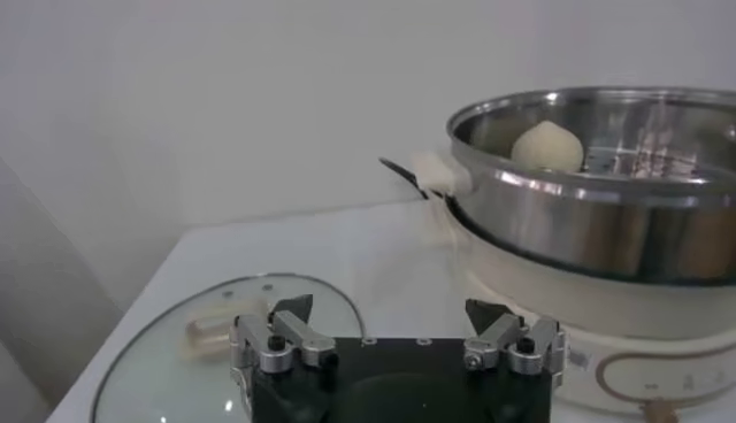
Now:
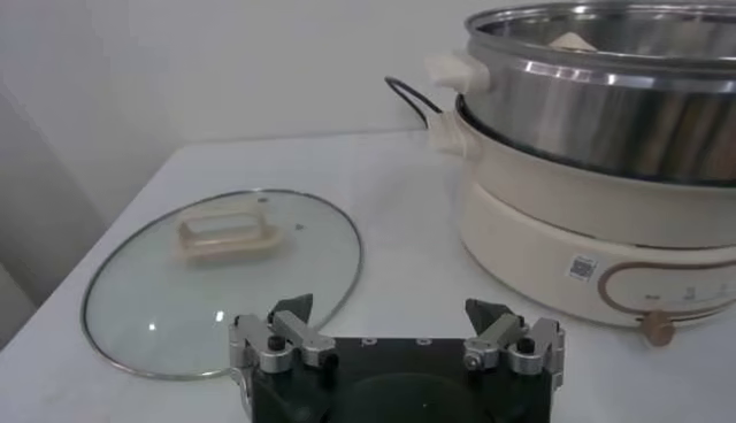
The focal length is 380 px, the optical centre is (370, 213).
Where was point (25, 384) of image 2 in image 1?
out of view
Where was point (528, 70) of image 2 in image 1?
[504, 179]
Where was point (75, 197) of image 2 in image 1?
[86, 282]
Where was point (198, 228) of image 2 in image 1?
[205, 324]
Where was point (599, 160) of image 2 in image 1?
[580, 261]
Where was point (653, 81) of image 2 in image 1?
[619, 196]
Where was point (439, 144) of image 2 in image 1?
[431, 238]
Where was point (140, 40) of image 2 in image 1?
[150, 137]
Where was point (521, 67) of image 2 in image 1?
[498, 175]
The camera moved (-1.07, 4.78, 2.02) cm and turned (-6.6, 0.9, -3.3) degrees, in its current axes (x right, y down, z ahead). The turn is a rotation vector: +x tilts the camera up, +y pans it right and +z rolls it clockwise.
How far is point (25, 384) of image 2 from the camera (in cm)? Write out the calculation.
Match in image 1: out of view, so can't triangulate
Depth by eye: about 29.8 cm
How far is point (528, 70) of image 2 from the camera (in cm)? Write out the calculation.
Match in image 1: (504, 179)
Lens distortion: small
Without the rotation = (504, 179) rotated by (6.6, -0.9, 3.3) degrees = (502, 142)
Parallax in y = 142 - 70 = 72 px
Pixels from centre = 142 - 213 = -71 px
Depth = (focal length * move down - pixels from centre * move ahead) / parallax = (380 * 4.78 - (-71) * 2.02) / 72 = (1816.4 - (-143.42)) / 72 = 1959.82 / 72 = 27.2 cm
